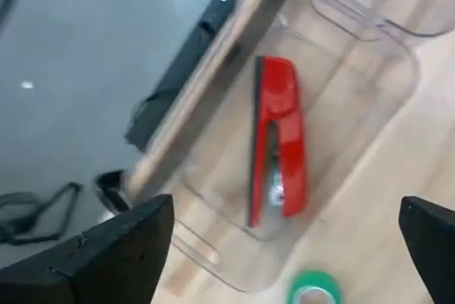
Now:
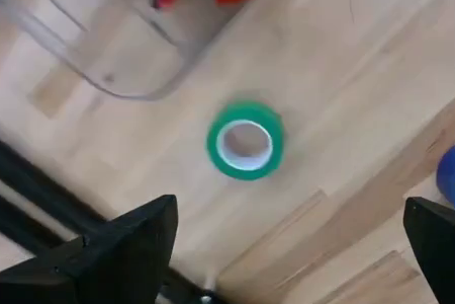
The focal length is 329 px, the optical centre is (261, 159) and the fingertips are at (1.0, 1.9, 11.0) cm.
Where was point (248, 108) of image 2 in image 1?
[313, 277]
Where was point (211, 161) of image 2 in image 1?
out of view
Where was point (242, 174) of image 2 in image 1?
out of view
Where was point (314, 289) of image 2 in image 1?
out of view
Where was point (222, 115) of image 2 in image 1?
[296, 282]
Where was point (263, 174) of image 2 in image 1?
out of view
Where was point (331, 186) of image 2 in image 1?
out of view
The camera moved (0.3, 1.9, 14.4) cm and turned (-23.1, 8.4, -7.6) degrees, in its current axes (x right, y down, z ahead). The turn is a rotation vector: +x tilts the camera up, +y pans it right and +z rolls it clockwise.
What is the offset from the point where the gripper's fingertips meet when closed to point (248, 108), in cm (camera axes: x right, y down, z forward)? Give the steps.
In image 1: (313, 277)
Lens distortion: small
With the camera's turn undone = (313, 277) rotated by (23.1, -8.4, 7.6) degrees = (256, 142)
Parallax in y = 142 - 108 = 34 px
Pixels from centre = 142 - 159 = -17 px
Depth = (focal length * move down - pixels from centre * move ahead) / parallax = (329 * 1.9 - (-17) * 14.4) / 34 = (625.1 - (-244.8)) / 34 = 869.9 / 34 = 25.6 cm
Right of the camera = (x - centre x) * depth / focal length = (248 - 261) * 25.6 / 329 = -1.0 cm
Down from the camera = (y - centre y) * depth / focal length = (108 - 159) * 25.6 / 329 = -4.0 cm
From the fingertips = (right, down, depth) - fingertips = (-1.0, -4.0, 25.6) - (1.0, 1.9, 11.0) = (-2.0, -5.9, 14.6) cm
Between the fingers? no
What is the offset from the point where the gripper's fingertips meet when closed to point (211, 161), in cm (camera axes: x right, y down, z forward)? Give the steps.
In image 1: out of view, so can't triangulate
Estimated depth: about 26.1 cm
Right of the camera = (x - centre x) * depth / focal length = (211 - 261) * 26.1 / 329 = -4.0 cm
Down from the camera = (y - centre y) * depth / focal length = (161 - 159) * 26.1 / 329 = 0.2 cm
From the fingertips = (right, down, depth) - fingertips = (-4.0, 0.2, 26.1) - (1.0, 1.9, 11.0) = (-5.0, -1.7, 15.1) cm
Between the fingers? no
